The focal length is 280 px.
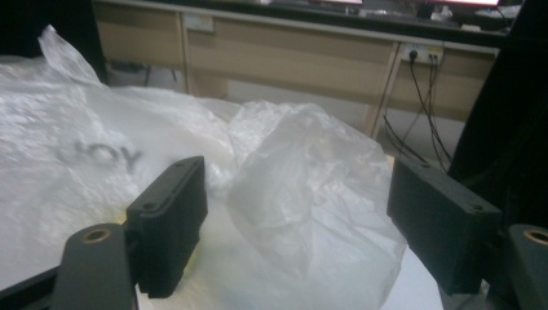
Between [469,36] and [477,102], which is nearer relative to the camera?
[469,36]

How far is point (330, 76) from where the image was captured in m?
1.582

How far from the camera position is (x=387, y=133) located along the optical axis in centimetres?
184.0

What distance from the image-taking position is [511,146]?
104.3cm

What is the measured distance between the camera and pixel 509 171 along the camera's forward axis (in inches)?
41.12

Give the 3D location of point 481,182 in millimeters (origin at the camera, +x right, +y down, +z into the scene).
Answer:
(855, 114, 1147)

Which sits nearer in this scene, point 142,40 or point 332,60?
point 332,60

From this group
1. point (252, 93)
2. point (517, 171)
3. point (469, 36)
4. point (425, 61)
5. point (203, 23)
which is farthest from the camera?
point (252, 93)

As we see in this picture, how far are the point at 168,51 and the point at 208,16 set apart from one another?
36.0 cm

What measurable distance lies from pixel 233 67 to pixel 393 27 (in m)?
0.999

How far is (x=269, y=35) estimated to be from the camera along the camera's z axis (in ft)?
5.050

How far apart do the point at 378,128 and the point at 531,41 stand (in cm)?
81.3

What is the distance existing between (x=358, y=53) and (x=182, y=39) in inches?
39.86

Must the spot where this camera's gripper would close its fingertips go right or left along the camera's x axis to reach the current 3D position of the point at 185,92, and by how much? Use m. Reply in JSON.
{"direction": "left", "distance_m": 0.588}

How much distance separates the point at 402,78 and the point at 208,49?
1106 millimetres

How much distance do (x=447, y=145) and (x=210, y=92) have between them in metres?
1.604

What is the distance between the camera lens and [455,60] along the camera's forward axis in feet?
4.394

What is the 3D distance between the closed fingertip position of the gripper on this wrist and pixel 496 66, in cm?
123.1

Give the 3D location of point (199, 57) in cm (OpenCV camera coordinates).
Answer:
(-45.3, -59.9, 171.8)

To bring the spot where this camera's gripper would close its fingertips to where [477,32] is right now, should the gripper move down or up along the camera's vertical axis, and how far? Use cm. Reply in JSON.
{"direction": "up", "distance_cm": 40.5}

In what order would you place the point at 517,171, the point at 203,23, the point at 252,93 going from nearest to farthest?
the point at 517,171, the point at 203,23, the point at 252,93

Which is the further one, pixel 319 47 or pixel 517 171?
pixel 319 47

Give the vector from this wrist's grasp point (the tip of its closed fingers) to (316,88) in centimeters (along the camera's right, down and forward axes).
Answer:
(23.8, -39.6, 153.1)

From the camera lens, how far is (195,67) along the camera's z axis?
5.785 ft

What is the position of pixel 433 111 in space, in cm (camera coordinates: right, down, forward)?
(84.6, -23.0, 147.9)

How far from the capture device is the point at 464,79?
136.8cm

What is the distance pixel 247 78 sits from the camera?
172.0cm
